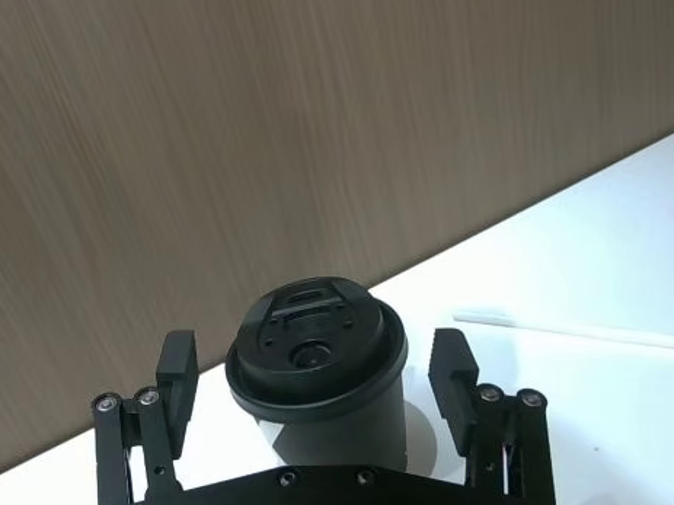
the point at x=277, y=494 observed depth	4.8 inches
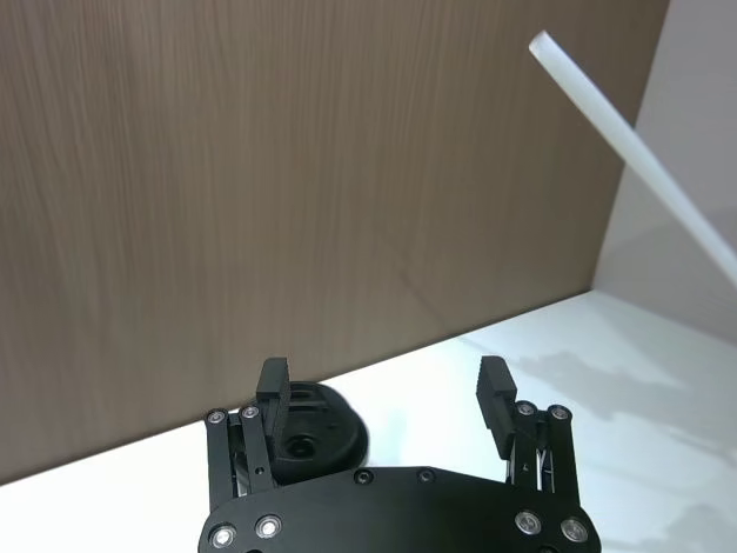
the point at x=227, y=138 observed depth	14.3 inches
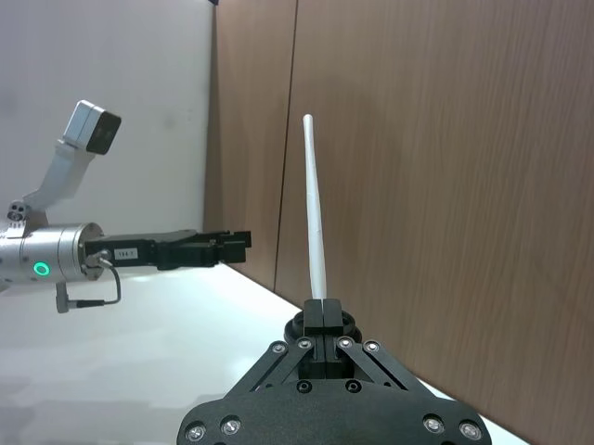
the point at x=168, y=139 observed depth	36.4 inches
